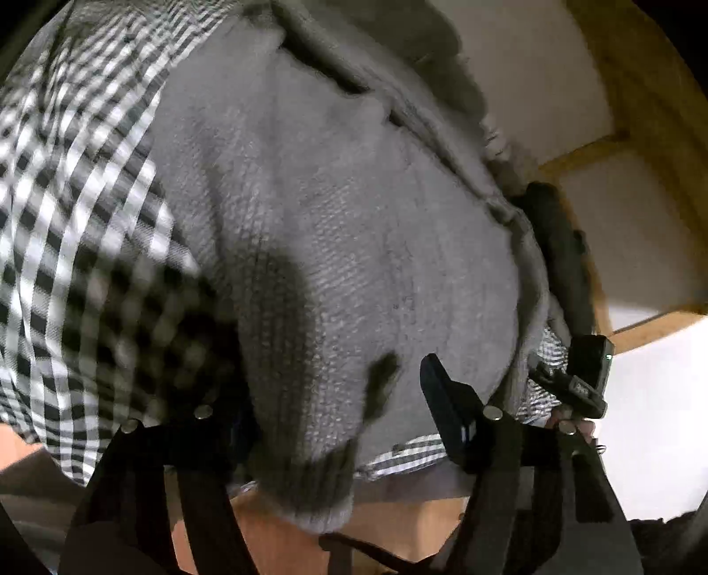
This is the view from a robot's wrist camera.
Prompt: How far does pixel x=149, y=444 lie from the point of view of this shot? (Unit: cm) Number only.
Response: 5.5

Prompt: Kindly provide the distance between pixel x=518, y=128 and pixel x=540, y=195. (Unit: cm) Number only.
Response: 89.4

Prompt: Who's farther from the camera here, pixel x=518, y=128 or pixel x=462, y=424?
Response: pixel x=518, y=128

Prompt: Using depth, how far is pixel x=462, y=424 from pixel x=216, y=130? (Unit: cm) Number only.
Response: 15.7

Prompt: Using depth, how far is pixel x=521, y=123 from pixel x=258, y=340? (Unit: cm) Number only.
Response: 156.5

Prompt: Compute the depth difference, pixel x=540, y=195 minus pixel x=216, y=130. (Unit: cm) Number only.
Response: 42.6

Prompt: Pixel x=521, y=123 is it farther from camera than pixel x=258, y=340? (yes/no)
Response: yes

